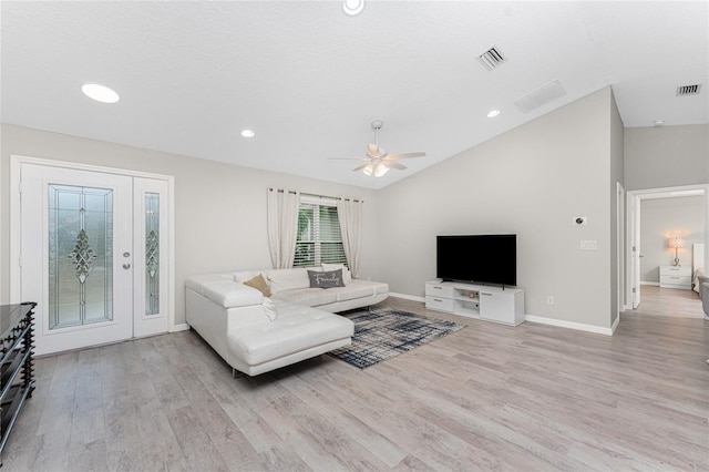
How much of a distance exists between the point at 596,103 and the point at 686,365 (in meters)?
3.26

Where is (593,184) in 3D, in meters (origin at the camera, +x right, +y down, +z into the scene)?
(3.31, -0.71, 3.96)

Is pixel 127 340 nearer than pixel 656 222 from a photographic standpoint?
Yes

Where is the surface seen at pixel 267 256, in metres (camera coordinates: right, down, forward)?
(-1.54, 0.36, 5.06)

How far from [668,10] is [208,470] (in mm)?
4952

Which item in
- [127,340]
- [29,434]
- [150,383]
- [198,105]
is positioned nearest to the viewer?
[29,434]

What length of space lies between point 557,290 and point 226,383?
4.54 meters

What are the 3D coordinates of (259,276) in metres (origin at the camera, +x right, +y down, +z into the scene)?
(-1.42, 0.60, 4.27)

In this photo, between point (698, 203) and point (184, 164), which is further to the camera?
point (698, 203)

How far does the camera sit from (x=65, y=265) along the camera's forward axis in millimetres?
3305

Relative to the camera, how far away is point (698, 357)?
3072 millimetres

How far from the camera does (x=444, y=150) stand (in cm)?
516

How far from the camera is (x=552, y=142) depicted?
14.1 ft

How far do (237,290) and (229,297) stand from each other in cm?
12

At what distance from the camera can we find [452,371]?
2779 mm

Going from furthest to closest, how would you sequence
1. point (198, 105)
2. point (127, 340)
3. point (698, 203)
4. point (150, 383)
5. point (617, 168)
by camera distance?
1. point (698, 203)
2. point (617, 168)
3. point (127, 340)
4. point (198, 105)
5. point (150, 383)

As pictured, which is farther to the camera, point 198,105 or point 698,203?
point 698,203

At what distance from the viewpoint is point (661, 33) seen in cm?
278

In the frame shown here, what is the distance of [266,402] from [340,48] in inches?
120

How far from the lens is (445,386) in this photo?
8.23 feet

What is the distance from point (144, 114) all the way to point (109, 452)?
121 inches

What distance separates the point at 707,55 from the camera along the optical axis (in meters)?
3.03

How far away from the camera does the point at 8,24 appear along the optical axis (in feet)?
6.41
